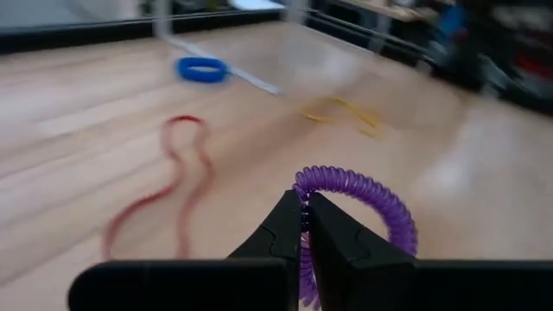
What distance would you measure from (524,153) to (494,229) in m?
0.17

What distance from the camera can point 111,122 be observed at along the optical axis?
22.2 centimetres

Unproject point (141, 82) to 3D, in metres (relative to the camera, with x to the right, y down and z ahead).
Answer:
(-0.139, -0.076, 0.282)

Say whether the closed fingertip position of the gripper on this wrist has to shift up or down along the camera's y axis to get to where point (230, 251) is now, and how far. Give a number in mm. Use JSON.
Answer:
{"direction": "down", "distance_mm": 32}

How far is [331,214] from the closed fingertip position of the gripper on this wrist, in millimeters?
27

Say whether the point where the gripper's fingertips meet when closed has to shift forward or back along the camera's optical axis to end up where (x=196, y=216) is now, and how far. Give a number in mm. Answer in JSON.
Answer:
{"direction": "forward", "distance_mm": 57}

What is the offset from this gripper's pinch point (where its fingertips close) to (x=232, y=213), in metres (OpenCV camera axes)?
(-0.039, 0.016, 0.064)

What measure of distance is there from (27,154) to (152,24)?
0.27m

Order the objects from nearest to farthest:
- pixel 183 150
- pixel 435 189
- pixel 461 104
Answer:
pixel 183 150, pixel 435 189, pixel 461 104

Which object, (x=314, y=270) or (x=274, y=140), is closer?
(x=314, y=270)

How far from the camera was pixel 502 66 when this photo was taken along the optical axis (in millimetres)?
445

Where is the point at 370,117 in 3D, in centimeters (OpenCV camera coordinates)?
(10.3, -4.6, 31.6)

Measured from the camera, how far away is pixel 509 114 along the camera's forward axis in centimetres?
40.7

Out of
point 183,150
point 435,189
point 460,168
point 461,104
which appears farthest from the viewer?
point 461,104

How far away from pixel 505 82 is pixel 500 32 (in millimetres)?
80

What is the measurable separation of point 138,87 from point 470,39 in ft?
1.64

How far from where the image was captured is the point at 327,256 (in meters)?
0.07

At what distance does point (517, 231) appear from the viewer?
0.690ft

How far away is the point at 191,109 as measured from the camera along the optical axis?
0.851 feet

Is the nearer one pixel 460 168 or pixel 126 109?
pixel 126 109

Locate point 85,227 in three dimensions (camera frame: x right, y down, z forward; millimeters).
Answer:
(-103, 37, 148)

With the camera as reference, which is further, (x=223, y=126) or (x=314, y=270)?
(x=223, y=126)

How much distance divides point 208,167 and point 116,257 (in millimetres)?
83

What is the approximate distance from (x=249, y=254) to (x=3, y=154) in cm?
20.5

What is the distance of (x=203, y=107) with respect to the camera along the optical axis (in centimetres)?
26.6

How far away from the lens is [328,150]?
0.815ft

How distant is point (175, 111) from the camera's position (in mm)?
252
